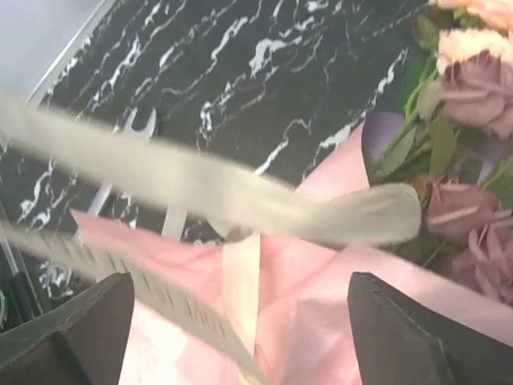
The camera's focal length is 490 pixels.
What about the metal wrench, within 20 cm of the jaw tips?

no

